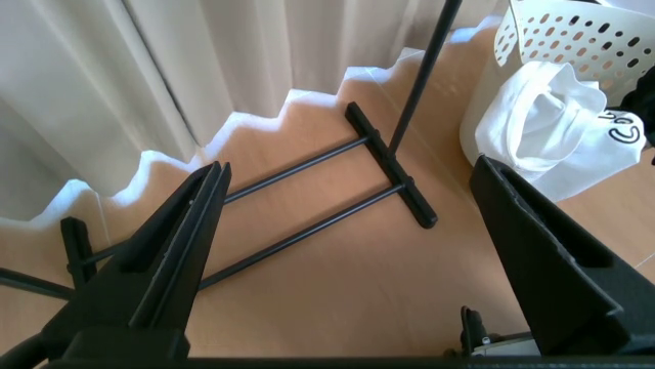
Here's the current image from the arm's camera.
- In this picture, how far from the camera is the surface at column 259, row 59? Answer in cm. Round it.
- 73 cm
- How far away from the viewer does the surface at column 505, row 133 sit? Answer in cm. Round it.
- 61 cm
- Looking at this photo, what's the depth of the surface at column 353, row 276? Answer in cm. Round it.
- 76 cm
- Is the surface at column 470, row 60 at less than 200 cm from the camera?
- Yep
